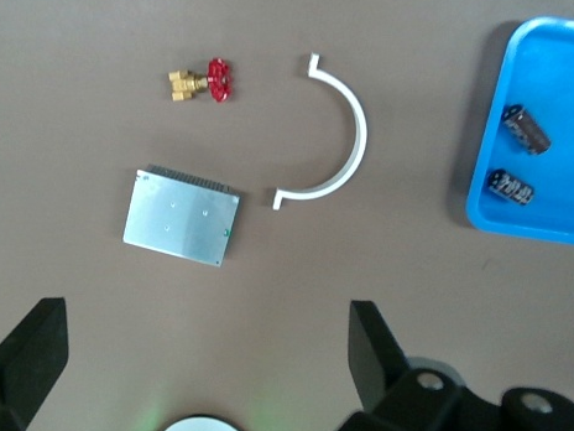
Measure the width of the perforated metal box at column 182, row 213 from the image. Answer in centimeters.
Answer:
Looks like 12.8cm.
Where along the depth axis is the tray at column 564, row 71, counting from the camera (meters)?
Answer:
Somewhere near 0.581m.
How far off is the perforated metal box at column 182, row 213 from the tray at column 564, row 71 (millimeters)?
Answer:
approx 501mm
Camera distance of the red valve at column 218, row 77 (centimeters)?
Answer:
Around 55.9cm.
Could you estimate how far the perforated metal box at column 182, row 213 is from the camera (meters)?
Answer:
It's about 0.600m away.
